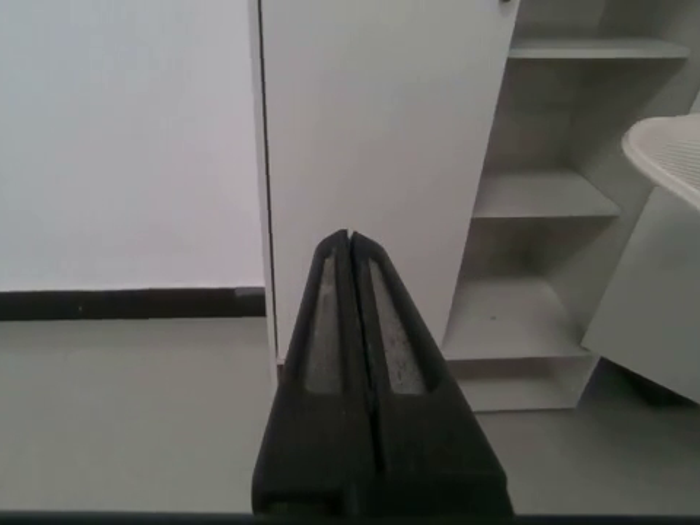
Tell me how far into the scene the surface at (x=223, y=172) sits, measured from the camera. Answer in meters. ~0.652 m.
Tell me how far into the scene the surface at (x=617, y=56) sits, measured from the camera. Answer in meters. ~0.479 m.
Tell me how far into the scene the surface at (x=445, y=50) sits, measured from the camera. Answer in meters. ~0.399 m.
Tell me how far into the scene the surface at (x=210, y=82) sits, measured from the camera. Answer in meters. ~0.591 m.
